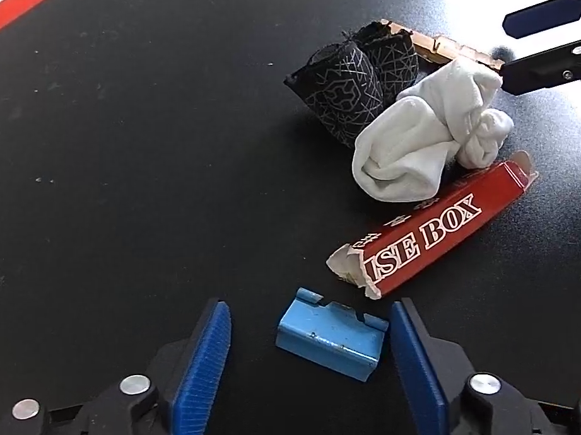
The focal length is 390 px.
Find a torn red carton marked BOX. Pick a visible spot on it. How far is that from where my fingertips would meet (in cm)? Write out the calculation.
Where the fingertips would meet: at (310, 315), depth ≈ 13.1 cm
Torn red carton marked BOX: at (433, 239), depth ≈ 12.5 cm
Ahead = object depth - fingertip depth = 12.5 - 13.1 = -0.6 cm
Right of the fingertips ≈ 4.1 cm
Down from the fingertips ≈ -2.6 cm
Total distance = sqrt(ahead^2 + right^2 + down^2) = sqrt((-0.6)^2 + 4.1^2 + (-2.6)^2) = 4.9 cm
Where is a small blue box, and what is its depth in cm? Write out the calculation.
Location: (330, 342)
Edges: (283, 315), (380, 354)
Span in pixels = sqrt((380 - 283)^2 + (354 - 315)^2) = 105 px
True span ≈ 3.2 cm
Depth = focal length * true span / span in pixels = 390 * 3.2 / 105 = 11.9 cm
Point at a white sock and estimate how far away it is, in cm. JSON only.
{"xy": [426, 145], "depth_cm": 13.1}
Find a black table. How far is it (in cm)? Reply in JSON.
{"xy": [86, 142], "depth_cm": 16.0}
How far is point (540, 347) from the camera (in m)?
0.12
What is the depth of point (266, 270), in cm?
13.5
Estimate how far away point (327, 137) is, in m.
0.17
